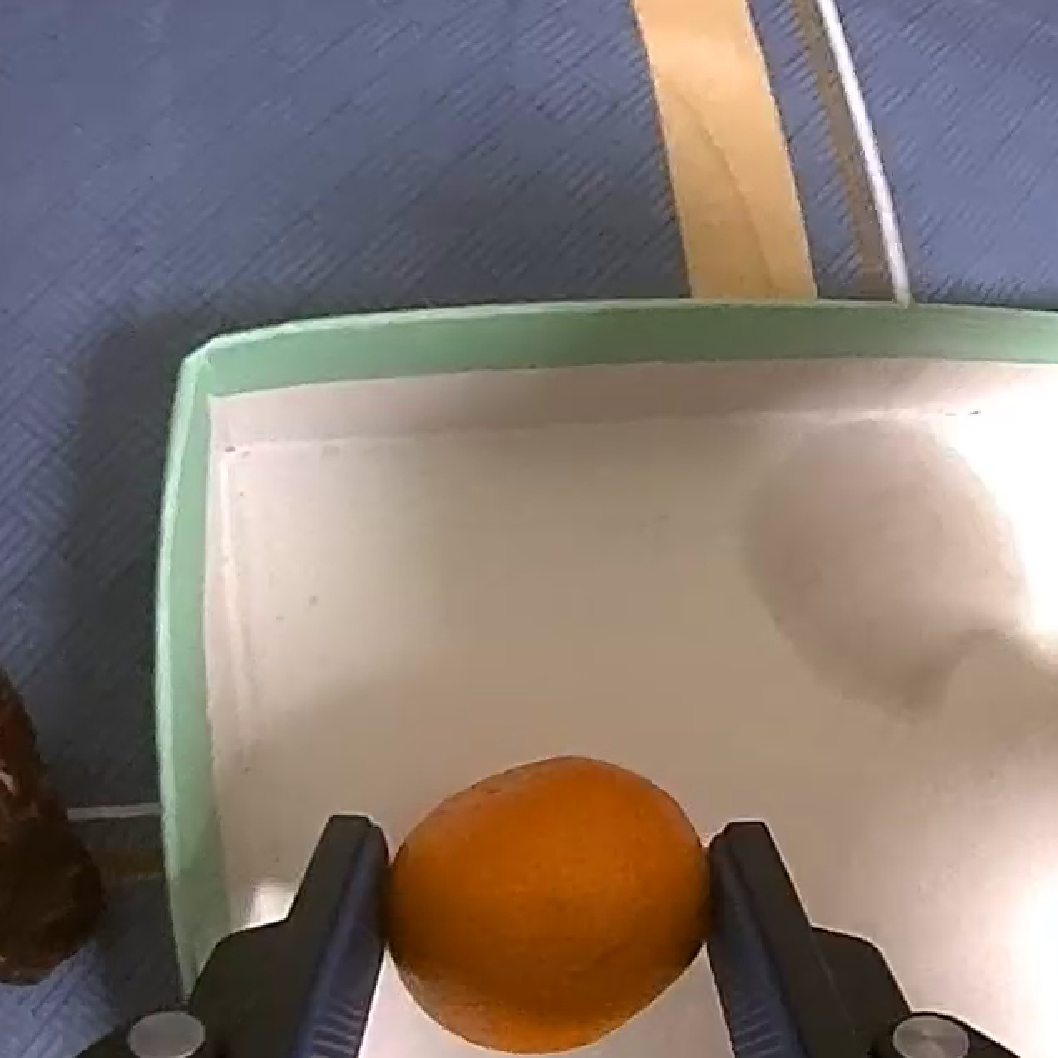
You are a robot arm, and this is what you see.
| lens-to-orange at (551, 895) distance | 0.10 m. |
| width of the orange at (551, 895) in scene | 0.04 m. |
